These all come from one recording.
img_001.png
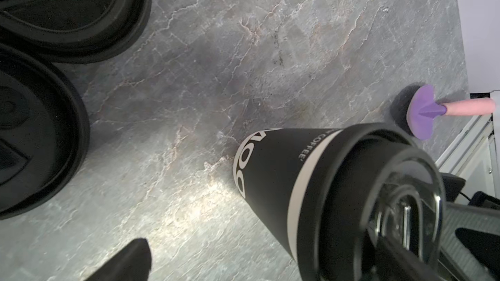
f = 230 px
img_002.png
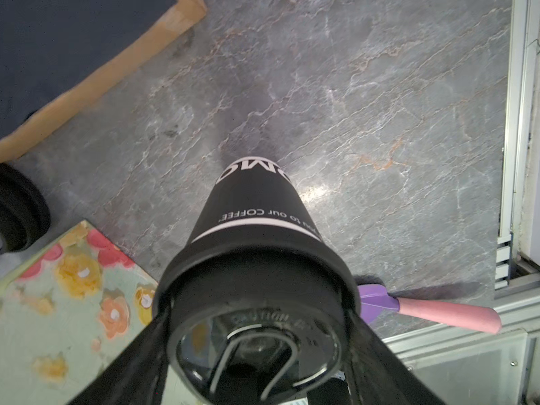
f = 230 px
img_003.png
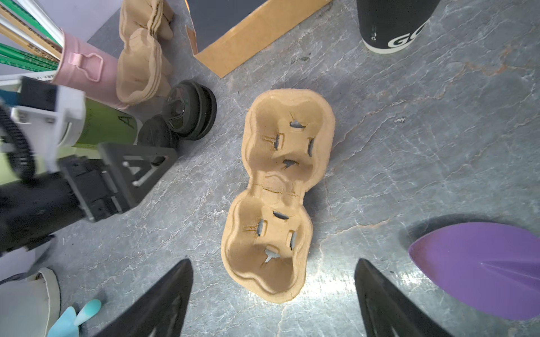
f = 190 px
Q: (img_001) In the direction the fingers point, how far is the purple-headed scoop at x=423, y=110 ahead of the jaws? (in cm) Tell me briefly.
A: Estimated 22 centimetres.
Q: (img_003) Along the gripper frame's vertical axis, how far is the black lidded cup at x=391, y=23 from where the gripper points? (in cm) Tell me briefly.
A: 12 centimetres up in the tool frame.
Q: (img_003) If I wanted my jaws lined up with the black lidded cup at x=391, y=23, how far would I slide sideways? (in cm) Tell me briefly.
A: 11 centimetres right, roughly.
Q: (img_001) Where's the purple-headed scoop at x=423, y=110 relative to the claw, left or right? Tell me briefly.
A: Right.
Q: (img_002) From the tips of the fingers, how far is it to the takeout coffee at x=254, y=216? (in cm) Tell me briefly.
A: 4 centimetres.
